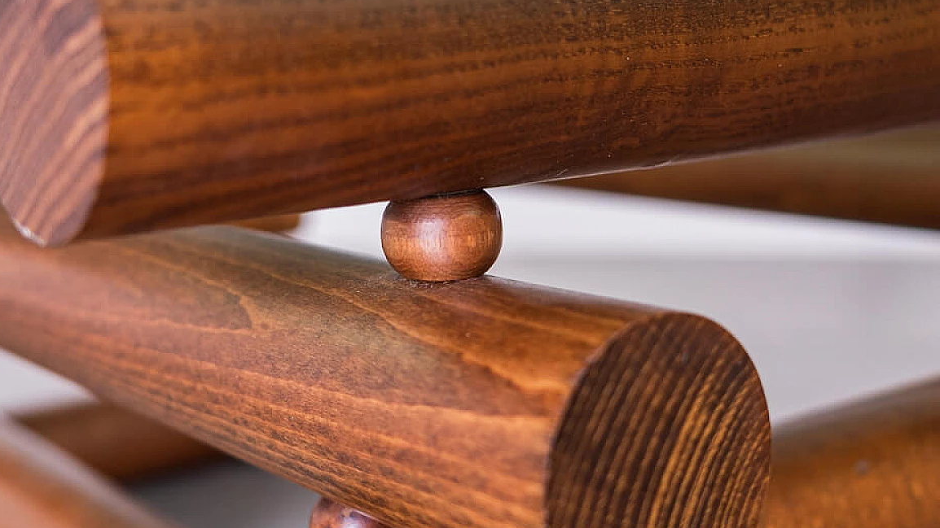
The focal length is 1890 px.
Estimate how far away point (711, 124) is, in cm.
42.6
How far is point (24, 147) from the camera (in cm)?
35.8
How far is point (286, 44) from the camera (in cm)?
35.0
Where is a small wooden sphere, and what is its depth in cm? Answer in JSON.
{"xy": [443, 237], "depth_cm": 41.3}
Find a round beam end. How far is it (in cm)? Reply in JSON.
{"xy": [35, 63], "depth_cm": 34.7}
